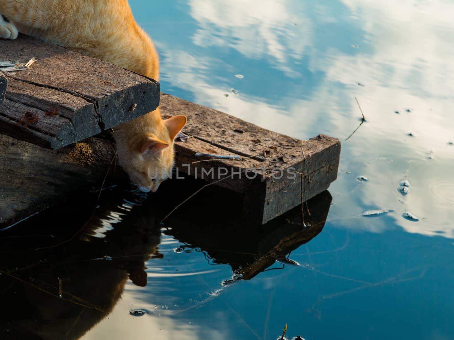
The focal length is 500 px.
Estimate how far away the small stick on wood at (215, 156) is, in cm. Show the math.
Endpoints: (195, 155), (240, 157)
Real size ≈ 31.4 cm
Apparent size = √((240 - 195)² + (157 - 155)²) = 45 px
Depth = focal length · real size / apparent size = 500 · 31.4 / 45 = 348.9 cm
